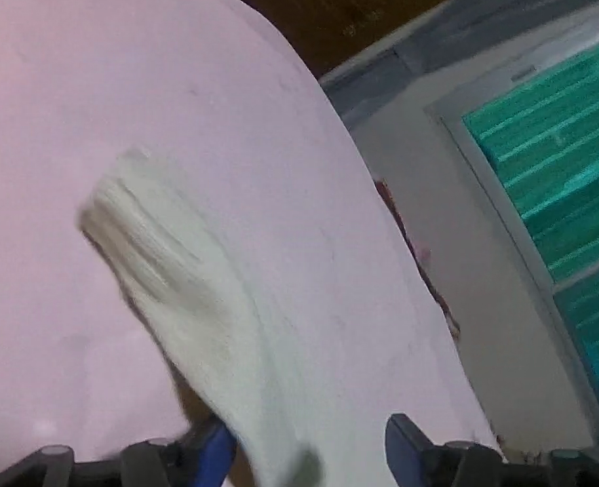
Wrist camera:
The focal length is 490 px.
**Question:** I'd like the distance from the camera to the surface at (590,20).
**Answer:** Around 1566 mm

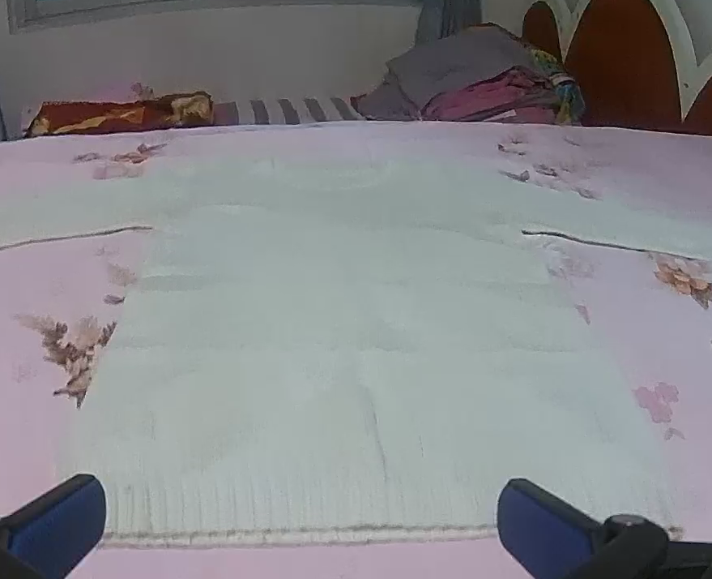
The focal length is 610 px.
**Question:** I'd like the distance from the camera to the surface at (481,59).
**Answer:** Around 1830 mm

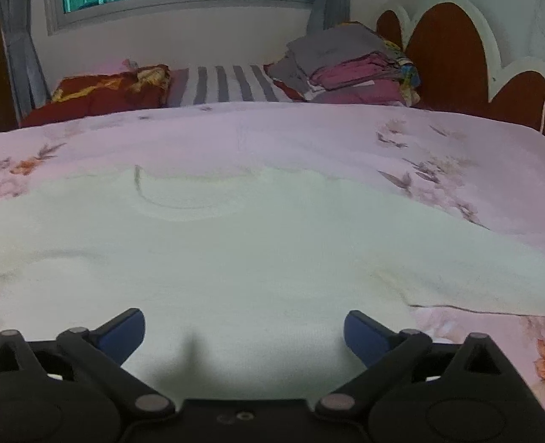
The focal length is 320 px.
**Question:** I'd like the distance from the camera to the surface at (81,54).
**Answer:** Around 1422 mm

